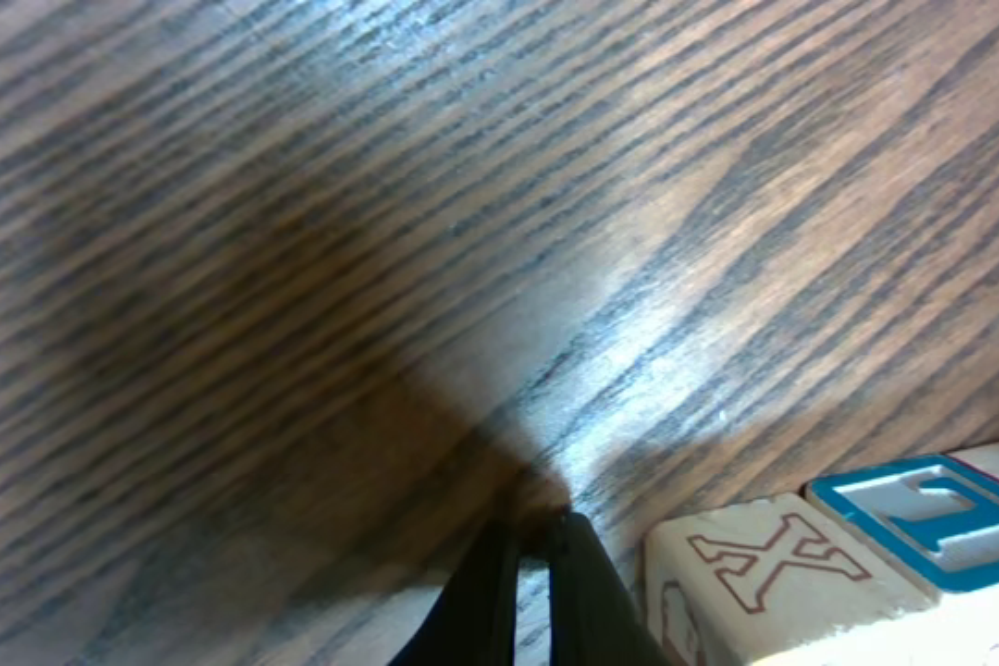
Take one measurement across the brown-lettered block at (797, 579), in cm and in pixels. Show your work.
Physical size ~ 3.8 cm
Edges: (646, 581), (903, 578)
Size in pixels = sqrt((903 - 646)**2 + (581 - 578)**2) = 257 px
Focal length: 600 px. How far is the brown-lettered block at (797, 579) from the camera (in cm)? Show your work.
Depth = focal length * physical size / size in pixels = 600 * 3.8 / 257 = 8.9 cm
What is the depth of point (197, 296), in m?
0.08
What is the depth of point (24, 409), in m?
0.07
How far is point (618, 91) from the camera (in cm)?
8.0
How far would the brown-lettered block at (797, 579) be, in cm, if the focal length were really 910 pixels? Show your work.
Depth = focal length * physical size / size in pixels = 910 * 3.8 / 257 = 13.5 cm
